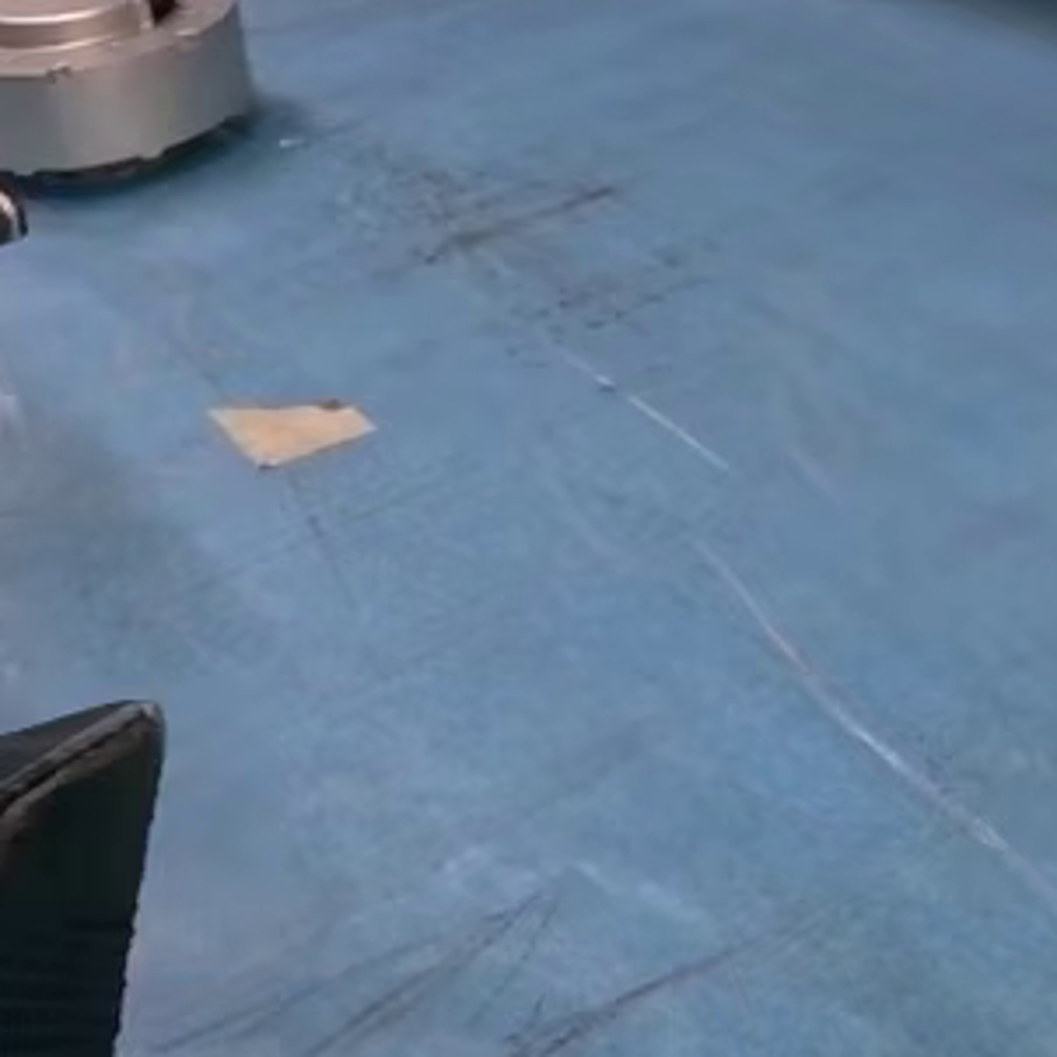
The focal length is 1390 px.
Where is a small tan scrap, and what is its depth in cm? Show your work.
Location: (288, 425)
Edges: (230, 438), (370, 431)
Span in pixels = √((370 - 230)² + (438 - 431)²) = 140 px
True span ≈ 2.8 cm
Depth = focal length × true span / span in pixels = 1390 × 2.8 / 140 = 27.8 cm
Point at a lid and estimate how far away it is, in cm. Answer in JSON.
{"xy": [78, 57], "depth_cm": 35.6}
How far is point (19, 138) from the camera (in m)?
0.36
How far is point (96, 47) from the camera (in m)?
0.36
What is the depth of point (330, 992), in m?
0.18
